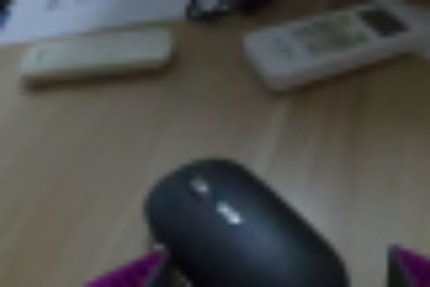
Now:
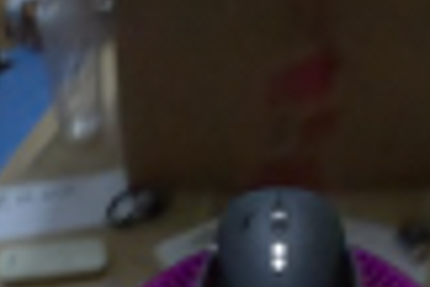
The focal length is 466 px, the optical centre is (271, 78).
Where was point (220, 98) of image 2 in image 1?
out of view
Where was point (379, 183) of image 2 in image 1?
out of view
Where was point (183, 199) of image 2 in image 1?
out of view
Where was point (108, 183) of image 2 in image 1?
out of view
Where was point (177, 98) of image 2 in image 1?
out of view
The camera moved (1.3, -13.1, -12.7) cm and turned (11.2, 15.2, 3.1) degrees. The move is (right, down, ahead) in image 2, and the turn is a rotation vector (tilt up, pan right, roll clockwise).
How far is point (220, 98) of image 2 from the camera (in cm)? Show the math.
Match in image 1: out of view, so can't triangulate
Depth by eye ≈ 48.6 cm
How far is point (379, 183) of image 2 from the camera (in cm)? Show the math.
Match in image 1: out of view, so can't triangulate
Depth by eye ≈ 56.5 cm
